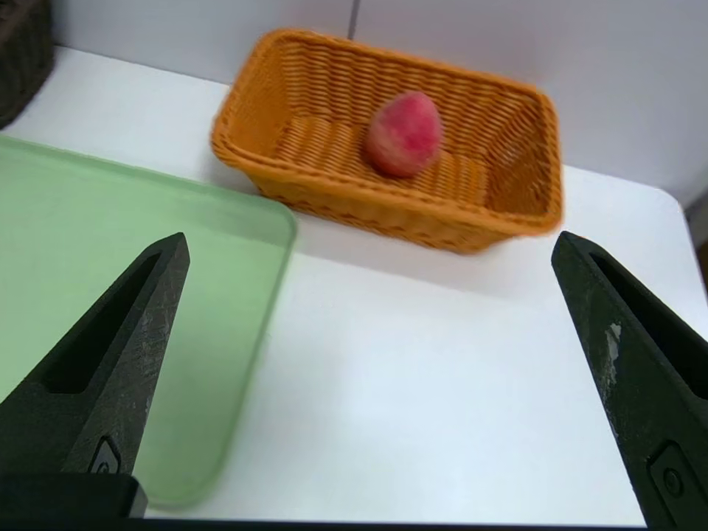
(1) Would a computed width ratio of the peach at pixel x=403, y=135 over the basket at pixel x=315, y=83 above one be a mistake?
Solution: yes
(2) Pulling the tray at pixel x=4, y=223 toward the side edge of the photo it's closest to: right or left?
Solution: left
(3) Which of the basket at pixel x=315, y=83 or the peach at pixel x=403, y=135 would be the wrong answer to 'which is smaller in real life?'
Solution: the basket
